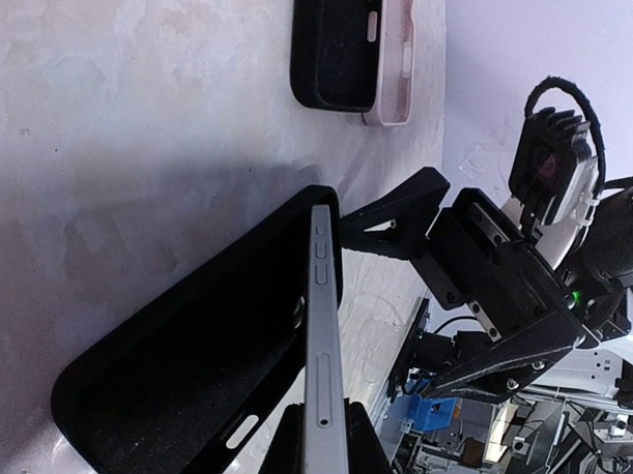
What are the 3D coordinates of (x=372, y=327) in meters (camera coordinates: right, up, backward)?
(0.052, -0.084, -0.331)

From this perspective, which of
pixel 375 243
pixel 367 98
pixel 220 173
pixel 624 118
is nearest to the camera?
pixel 220 173

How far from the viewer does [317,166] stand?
177mm

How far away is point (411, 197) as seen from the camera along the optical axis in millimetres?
215

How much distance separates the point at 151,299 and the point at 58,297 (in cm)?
3.1

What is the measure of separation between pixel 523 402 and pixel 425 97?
77.3cm

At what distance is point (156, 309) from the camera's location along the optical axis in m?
0.10

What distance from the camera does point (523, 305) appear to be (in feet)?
0.58

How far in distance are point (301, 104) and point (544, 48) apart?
529 mm

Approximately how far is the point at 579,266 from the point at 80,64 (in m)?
0.29

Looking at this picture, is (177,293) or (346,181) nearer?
(177,293)

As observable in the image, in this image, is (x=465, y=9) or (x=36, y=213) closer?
(x=36, y=213)

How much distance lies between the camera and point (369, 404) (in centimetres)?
40.5

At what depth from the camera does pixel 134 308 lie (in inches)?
3.67

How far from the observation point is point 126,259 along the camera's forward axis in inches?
3.49

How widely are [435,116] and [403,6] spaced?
22.4 cm

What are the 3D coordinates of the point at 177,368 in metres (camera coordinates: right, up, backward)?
(-0.044, -0.042, -0.105)

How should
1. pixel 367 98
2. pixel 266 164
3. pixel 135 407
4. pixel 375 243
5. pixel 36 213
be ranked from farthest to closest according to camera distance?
1. pixel 375 243
2. pixel 367 98
3. pixel 266 164
4. pixel 135 407
5. pixel 36 213

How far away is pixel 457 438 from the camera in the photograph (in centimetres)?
328.2

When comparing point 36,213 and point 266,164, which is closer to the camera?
point 36,213

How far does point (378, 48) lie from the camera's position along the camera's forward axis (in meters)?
0.19

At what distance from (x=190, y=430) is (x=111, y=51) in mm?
121

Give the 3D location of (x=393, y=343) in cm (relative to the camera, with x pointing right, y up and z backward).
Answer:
(9.8, -13.6, -45.0)
